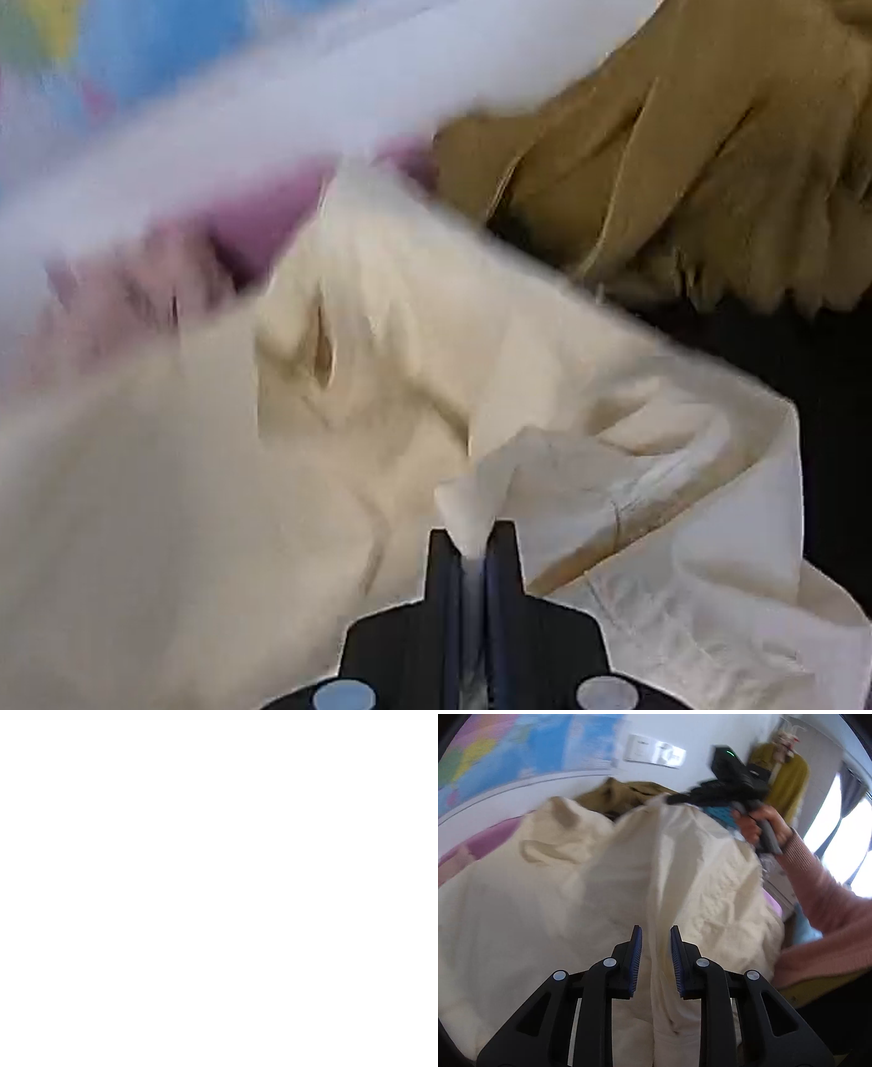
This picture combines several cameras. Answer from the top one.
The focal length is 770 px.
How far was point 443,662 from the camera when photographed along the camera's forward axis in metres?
0.087

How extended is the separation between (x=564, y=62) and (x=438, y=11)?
0.188 ft

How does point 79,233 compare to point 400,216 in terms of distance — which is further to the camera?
point 79,233

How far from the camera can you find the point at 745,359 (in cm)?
23.4

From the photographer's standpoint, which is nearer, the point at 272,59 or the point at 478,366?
the point at 478,366

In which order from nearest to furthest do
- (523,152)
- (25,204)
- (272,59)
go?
(523,152), (272,59), (25,204)

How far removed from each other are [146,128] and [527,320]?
0.336m

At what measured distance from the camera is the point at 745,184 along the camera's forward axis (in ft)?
0.677

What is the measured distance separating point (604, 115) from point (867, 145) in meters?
0.105

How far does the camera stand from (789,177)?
197mm

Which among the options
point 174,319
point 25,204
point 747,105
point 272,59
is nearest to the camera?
point 747,105

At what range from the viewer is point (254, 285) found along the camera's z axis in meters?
0.503

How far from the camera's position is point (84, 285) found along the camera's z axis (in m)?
0.608

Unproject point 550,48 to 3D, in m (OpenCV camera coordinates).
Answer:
(0.047, -0.128, 0.302)

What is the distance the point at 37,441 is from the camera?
0.410 metres

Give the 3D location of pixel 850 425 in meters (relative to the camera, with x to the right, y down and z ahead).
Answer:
(0.126, 0.021, 0.210)

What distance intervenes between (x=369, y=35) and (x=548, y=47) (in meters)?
0.084

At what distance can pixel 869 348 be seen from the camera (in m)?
0.210

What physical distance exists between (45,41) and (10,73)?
0.218ft

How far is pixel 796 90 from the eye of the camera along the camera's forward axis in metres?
0.185

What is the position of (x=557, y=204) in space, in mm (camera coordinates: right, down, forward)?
(45, -56, 280)

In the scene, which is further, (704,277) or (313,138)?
(313,138)

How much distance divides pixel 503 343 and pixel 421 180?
0.536ft
